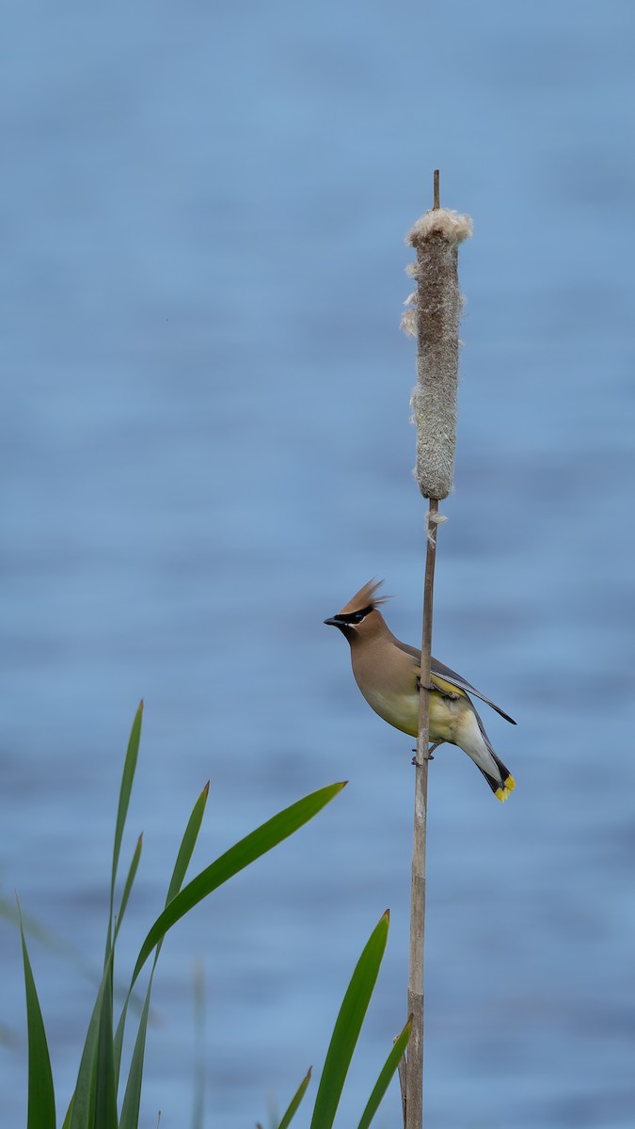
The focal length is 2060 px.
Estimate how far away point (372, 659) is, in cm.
139.0
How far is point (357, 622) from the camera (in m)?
1.43
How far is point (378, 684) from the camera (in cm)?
137.4
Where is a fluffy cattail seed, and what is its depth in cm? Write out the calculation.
Location: (436, 343)
Endpoints: (434, 497), (436, 208)
Span in pixels = √((436 - 434)² + (497 - 208)²) = 289 px
Real span ≈ 15.5 cm
Depth = focal length · real span / span in pixels = 2060 · 15.5 / 289 = 110.5 cm
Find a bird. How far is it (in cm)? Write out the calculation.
Location: (404, 684)
Endpoints: (342, 608), (512, 790)
Span in pixels = √((512 - 342)² + (790 - 608)²) = 249 px
Real span ≈ 17.2 cm
Depth = focal length · real span / span in pixels = 2060 · 17.2 / 249 = 142.3 cm
